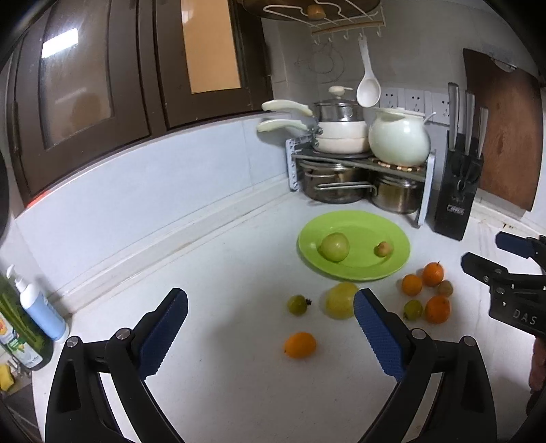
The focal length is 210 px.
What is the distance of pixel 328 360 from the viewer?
0.215 metres

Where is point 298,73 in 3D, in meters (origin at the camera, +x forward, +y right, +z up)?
(0.506, 0.086, 0.483)

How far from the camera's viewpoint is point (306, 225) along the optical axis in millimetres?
445

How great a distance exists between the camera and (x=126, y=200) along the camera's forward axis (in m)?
0.355

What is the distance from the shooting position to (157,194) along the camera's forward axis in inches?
15.80

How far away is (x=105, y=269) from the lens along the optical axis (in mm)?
351

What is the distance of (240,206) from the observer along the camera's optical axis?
1.804 feet

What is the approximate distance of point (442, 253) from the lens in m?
0.326

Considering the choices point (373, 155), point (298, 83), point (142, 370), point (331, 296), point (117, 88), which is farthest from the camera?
point (298, 83)

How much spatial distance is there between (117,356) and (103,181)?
0.403 meters

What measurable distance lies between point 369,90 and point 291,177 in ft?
1.145

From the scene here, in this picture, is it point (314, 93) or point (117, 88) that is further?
point (314, 93)

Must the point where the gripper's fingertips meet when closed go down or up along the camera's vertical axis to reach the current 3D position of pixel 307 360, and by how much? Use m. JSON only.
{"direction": "down", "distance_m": 0.123}

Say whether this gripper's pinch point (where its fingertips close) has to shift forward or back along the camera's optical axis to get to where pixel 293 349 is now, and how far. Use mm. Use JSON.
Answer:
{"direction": "forward", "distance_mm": 84}

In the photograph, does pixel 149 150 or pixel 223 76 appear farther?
pixel 223 76

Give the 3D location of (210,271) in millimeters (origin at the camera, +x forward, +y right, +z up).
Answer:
(386, -116, -77)

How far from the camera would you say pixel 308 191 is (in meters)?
0.590

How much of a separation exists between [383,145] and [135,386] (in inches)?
19.76

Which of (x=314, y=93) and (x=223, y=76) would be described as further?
(x=314, y=93)

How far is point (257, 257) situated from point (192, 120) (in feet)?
1.235

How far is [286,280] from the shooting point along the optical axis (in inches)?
13.59

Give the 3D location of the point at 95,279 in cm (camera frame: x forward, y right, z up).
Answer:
(32.9, -37.9, -10.4)

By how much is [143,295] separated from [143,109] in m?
0.410

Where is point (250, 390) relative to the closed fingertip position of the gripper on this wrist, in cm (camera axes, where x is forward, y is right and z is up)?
(6.3, -2.3, -15.0)

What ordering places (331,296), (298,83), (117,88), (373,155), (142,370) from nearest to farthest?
(142,370) → (331,296) → (117,88) → (373,155) → (298,83)

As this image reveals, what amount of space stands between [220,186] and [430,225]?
0.540 metres

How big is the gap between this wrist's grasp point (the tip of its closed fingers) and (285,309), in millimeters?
183
